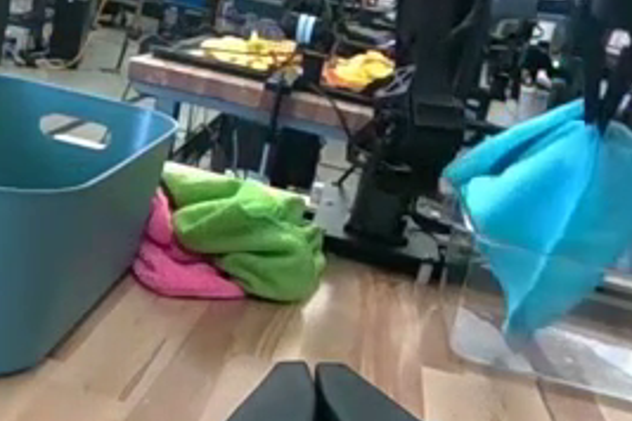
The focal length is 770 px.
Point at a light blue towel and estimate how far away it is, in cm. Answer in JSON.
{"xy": [564, 202], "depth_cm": 52.7}
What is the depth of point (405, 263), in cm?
74.7
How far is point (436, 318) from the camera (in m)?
0.663
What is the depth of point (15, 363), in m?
0.432
